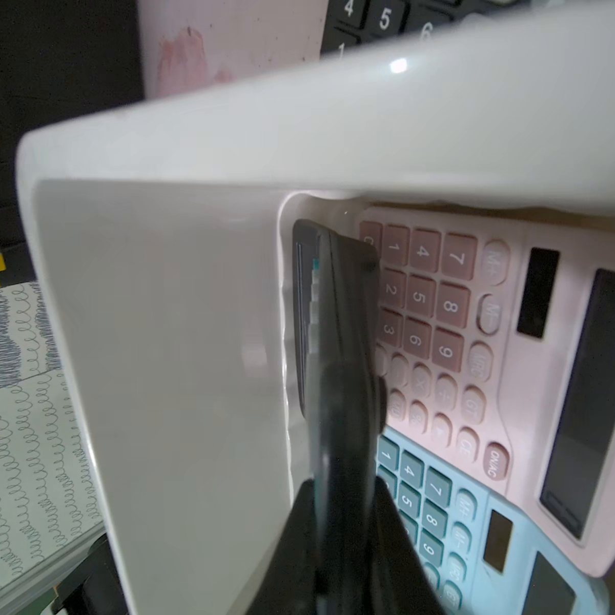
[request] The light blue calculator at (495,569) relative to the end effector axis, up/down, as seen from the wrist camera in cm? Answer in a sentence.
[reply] Seen from the wrist camera, the light blue calculator at (495,569) sits off the gripper axis vertically, at 10.3 centimeters down.
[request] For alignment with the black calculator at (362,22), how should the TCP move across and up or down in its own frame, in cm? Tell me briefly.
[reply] Go 0.9 centimeters to the right and 12.4 centimeters up.
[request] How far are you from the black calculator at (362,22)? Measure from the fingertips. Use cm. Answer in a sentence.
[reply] From the end effector fingertips to the black calculator at (362,22) it is 18.2 centimeters.
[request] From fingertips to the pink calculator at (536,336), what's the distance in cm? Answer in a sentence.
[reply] Right now, the pink calculator at (536,336) is 9.3 centimeters from the gripper tips.
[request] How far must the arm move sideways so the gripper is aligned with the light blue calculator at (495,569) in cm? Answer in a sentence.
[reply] The left/right gap between the gripper fingers and the light blue calculator at (495,569) measures 7.8 centimeters to the right.
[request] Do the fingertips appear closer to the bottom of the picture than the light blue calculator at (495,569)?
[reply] No.
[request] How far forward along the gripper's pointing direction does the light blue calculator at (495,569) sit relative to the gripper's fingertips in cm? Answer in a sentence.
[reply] The forward distance from the fingertips along the gripper's pointing direction to the light blue calculator at (495,569) is 3.7 centimeters.
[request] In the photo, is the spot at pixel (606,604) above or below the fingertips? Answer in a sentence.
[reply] The spot at pixel (606,604) appears below the fingertips in the photo.
